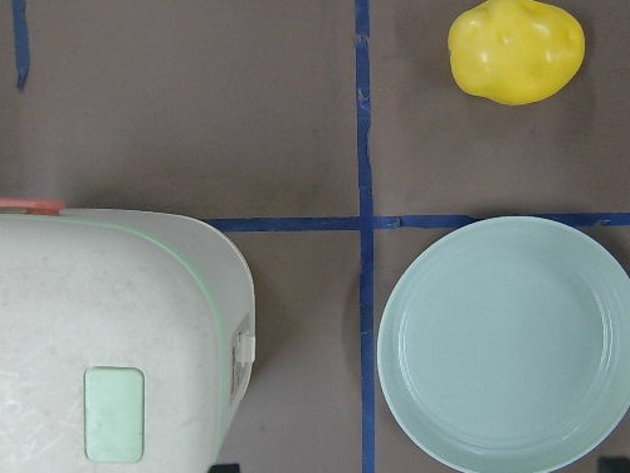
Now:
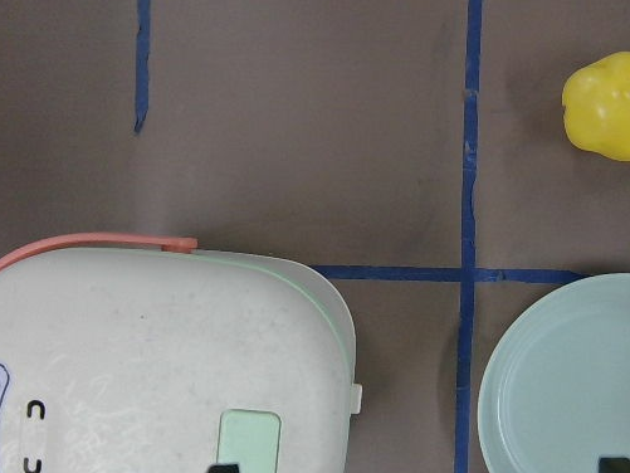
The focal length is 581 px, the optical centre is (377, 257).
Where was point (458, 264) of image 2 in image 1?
[356, 213]
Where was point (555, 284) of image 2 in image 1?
[450, 229]
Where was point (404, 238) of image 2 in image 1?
[302, 189]
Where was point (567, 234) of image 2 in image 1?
[462, 179]
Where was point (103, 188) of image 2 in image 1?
out of view
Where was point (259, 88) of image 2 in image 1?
[144, 39]
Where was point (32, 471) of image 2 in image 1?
out of view
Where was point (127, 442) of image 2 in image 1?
out of view
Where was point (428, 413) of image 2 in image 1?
[334, 357]
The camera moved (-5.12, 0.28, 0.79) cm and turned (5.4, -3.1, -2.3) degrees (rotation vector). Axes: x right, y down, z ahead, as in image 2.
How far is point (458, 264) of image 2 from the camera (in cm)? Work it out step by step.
Same point in image 1: (356, 213)
Lens distortion: small
Corrected for the turn = (356, 213) rotated by (-5.4, 3.1, 2.3) degrees = (388, 268)
Disparity in x = 388 - 458 = -70 px
Pixels from centre = 388 - 377 = 11 px
Depth = (focal length × move right - pixels from centre × move ahead) / disparity = (581 × (-5.12) - 11 × 0.79) / (-70) = (-2974.72 - 8.69) / (-70) = -2983.41 / (-70) = 42.6 cm
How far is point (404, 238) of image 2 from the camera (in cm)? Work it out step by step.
Same point in image 1: (302, 189)
Lens distortion: small
Corrected for the turn = (302, 189) rotated by (-5.4, 3.1, 2.3) degrees = (336, 242)
Disparity in x = 336 - 404 = -68 px
Pixels from centre = 336 - 377 = -41 px
Depth = (focal length × move right - pixels from centre × move ahead) / disparity = (581 × (-5.12) - (-41) × 0.79) / (-68) = (-2974.72 - (-32.39)) / (-68) = -2942.33 / (-68) = 43.3 cm
